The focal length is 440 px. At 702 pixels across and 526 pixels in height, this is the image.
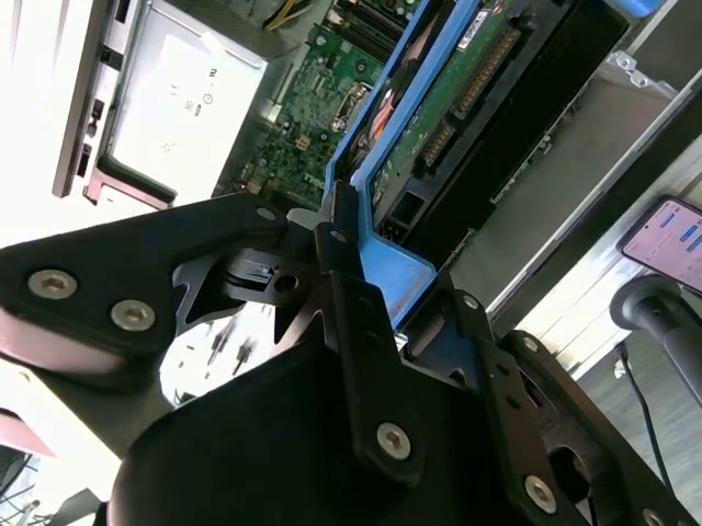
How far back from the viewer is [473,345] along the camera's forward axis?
0.332 ft

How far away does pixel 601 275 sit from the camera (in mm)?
522

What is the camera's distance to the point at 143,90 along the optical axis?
28.5 centimetres

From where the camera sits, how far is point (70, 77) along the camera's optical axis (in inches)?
10.63

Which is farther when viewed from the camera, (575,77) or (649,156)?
(649,156)

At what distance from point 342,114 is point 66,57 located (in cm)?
23.1

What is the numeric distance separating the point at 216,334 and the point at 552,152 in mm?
455

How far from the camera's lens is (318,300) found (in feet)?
0.31

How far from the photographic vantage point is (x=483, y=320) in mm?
120

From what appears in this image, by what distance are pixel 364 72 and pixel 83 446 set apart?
0.40 m

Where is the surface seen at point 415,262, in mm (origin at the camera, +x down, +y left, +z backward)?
(1, -19, -128)

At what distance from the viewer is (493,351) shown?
0.10m

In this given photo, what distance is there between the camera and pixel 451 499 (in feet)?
0.22

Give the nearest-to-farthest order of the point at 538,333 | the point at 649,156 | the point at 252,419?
the point at 252,419
the point at 649,156
the point at 538,333

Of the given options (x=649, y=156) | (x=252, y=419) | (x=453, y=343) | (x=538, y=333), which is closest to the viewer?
(x=252, y=419)

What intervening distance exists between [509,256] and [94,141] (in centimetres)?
33.5

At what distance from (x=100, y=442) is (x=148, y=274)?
2.8 cm

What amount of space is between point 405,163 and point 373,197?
1.9cm

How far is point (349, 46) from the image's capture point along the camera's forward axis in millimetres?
395

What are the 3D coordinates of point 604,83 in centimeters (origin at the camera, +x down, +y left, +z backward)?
(-15.8, -22.8, -38.5)

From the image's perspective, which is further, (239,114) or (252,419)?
(239,114)

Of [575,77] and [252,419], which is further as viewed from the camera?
[575,77]

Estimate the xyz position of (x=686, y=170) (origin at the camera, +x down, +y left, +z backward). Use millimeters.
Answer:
(-96, -357, -456)
